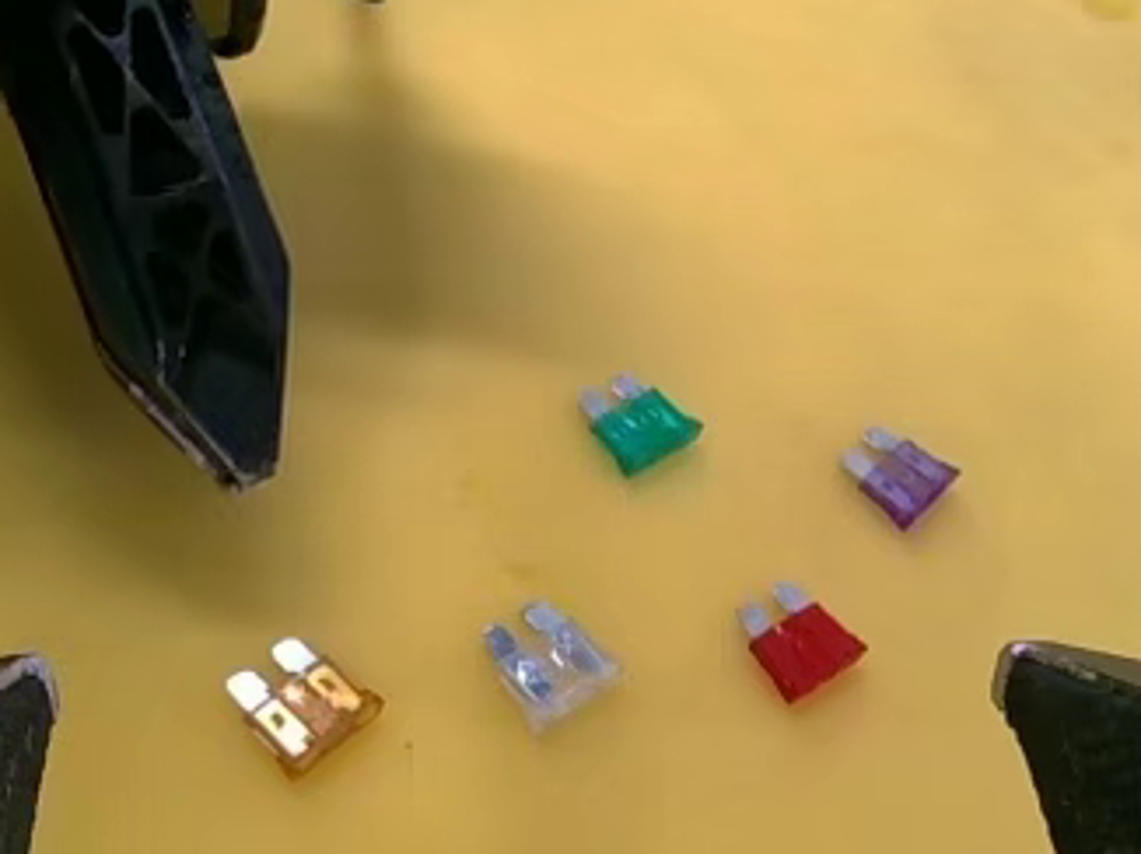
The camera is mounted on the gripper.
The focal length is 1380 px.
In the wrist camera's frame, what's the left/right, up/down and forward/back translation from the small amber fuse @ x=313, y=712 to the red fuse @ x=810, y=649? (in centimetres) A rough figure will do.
right by 8 centimetres / up by 1 centimetre / forward by 3 centimetres
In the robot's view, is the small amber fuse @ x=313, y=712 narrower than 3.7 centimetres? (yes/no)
yes
